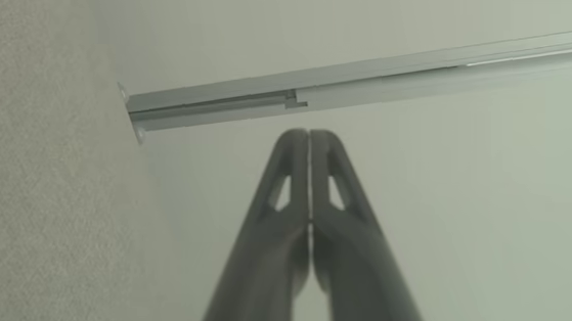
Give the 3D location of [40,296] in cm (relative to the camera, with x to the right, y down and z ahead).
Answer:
(-12.1, 6.7, 25.9)

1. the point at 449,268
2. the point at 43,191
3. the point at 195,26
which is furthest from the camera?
the point at 449,268

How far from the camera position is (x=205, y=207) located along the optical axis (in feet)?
2.869

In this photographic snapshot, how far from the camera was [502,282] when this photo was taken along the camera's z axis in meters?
1.031

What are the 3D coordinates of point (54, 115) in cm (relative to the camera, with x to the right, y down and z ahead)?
(-13.3, -2.7, 29.4)

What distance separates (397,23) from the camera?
2.282 feet

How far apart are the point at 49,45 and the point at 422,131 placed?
2.061ft

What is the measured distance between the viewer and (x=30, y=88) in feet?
0.892

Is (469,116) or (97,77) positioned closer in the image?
(97,77)

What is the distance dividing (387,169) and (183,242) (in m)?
0.382

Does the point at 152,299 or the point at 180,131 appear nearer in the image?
the point at 152,299

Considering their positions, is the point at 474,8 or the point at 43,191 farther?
the point at 474,8

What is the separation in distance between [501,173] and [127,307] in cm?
71.2

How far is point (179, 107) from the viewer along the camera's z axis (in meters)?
0.767

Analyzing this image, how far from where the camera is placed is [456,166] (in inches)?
33.71

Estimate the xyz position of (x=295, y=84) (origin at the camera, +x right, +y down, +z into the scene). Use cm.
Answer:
(1.5, -11.5, 74.7)

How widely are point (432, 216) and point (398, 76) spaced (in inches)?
11.72

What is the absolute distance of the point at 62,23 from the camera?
0.323 meters

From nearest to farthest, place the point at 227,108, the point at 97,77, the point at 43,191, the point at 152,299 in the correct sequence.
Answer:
the point at 43,191 → the point at 97,77 → the point at 152,299 → the point at 227,108

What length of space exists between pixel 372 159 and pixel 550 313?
61.1cm

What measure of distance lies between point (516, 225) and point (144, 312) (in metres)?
0.776

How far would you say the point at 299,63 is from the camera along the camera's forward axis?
72.6cm

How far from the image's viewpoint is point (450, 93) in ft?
2.546
